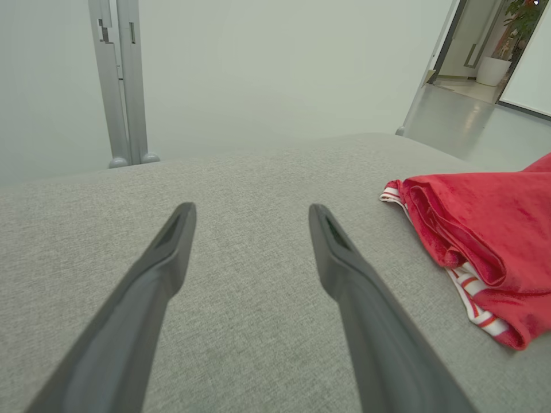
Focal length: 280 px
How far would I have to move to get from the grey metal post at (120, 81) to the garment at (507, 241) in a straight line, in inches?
23.9 in
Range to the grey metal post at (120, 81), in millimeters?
492 mm
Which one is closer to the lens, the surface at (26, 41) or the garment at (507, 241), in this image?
the garment at (507, 241)
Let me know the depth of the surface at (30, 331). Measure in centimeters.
13.8 cm
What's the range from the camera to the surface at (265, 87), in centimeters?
68.5 cm
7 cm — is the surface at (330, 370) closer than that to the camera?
no
